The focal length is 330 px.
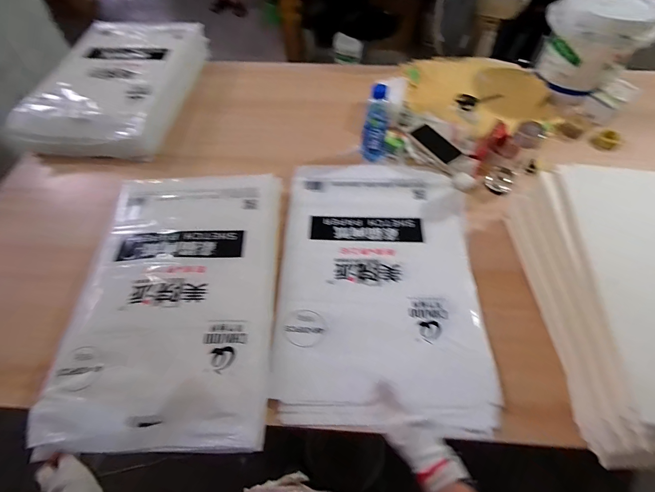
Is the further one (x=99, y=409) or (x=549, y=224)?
(x=549, y=224)

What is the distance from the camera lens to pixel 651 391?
0.74 m

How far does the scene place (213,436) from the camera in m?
0.56

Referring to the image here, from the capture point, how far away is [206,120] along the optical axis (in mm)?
1061

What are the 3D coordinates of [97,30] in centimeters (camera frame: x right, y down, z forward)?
(-74.1, -69.3, 107.0)

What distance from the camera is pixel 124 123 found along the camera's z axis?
2.978ft

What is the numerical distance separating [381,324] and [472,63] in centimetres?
98.6

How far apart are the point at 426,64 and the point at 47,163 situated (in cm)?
123.2

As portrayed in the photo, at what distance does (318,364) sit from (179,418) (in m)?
0.26

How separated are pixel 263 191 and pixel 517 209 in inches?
23.70

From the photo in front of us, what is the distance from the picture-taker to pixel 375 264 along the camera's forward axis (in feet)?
2.49

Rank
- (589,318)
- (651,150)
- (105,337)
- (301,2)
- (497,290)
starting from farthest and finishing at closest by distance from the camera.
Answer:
(301,2) > (651,150) > (497,290) > (105,337) > (589,318)

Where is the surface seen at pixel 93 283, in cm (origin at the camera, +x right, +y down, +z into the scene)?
(-49.6, 7.9, 70.2)

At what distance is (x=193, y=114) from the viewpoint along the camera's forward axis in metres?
1.05

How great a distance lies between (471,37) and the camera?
3.955 feet

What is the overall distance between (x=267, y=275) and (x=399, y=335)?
11.94 inches

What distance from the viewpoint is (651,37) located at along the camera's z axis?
35.81 inches

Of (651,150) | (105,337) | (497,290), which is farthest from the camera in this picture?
(651,150)

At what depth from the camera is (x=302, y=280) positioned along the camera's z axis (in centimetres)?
72.4

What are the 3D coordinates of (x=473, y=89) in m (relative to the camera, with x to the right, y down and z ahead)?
(0.465, -0.500, 1.058)

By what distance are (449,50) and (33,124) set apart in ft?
4.46

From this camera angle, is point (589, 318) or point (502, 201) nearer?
point (589, 318)

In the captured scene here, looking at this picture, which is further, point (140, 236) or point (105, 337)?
point (140, 236)
